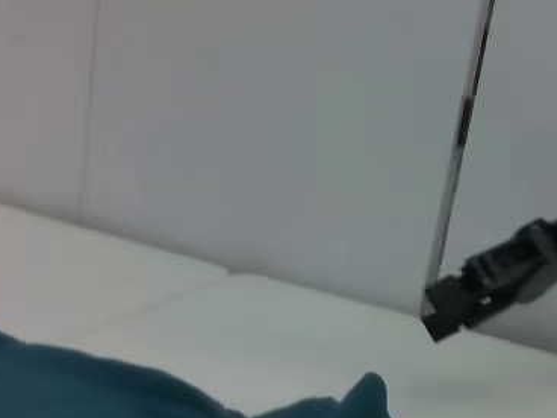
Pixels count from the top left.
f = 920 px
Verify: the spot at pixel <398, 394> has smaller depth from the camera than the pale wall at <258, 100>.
Yes.
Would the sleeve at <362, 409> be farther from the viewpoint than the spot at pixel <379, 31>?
No.
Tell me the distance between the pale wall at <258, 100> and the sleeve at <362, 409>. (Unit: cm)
Approx. 40.1 cm.
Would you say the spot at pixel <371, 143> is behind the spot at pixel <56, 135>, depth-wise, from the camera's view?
No.
